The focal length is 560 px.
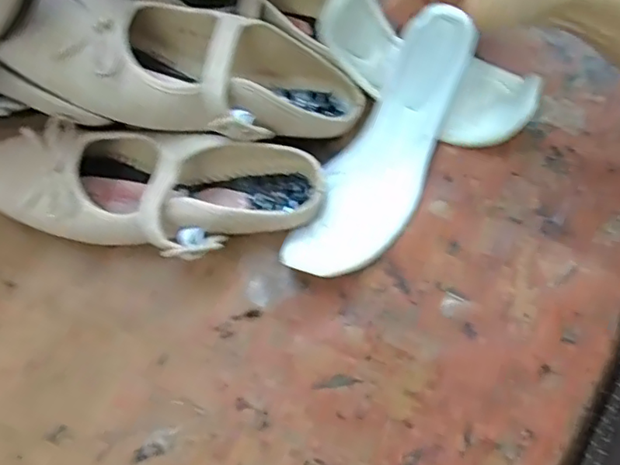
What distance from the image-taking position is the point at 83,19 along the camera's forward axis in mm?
375

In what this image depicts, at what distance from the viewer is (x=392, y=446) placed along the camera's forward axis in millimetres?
398

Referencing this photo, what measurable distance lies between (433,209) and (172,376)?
9.06 inches

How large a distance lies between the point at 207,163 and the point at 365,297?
0.523ft

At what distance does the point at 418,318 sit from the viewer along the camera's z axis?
41.6 cm

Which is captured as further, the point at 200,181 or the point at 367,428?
the point at 200,181

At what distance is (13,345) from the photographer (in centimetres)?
43.6

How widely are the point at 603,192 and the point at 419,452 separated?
0.25 metres

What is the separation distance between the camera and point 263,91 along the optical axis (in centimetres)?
39.4

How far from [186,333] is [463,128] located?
27.8cm

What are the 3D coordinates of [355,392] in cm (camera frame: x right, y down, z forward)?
(3.4, 11.5, 40.9)

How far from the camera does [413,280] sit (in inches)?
16.70

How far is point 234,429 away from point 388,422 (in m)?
0.11

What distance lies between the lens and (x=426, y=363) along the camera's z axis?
409mm

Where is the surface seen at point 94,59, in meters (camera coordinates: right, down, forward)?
(-0.137, -0.112, 0.370)

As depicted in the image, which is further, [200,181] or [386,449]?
[200,181]

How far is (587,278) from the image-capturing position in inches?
16.12

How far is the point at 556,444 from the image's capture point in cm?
38.5

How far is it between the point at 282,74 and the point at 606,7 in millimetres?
241

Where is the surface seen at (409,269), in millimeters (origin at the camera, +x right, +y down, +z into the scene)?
(77, 29, 426)
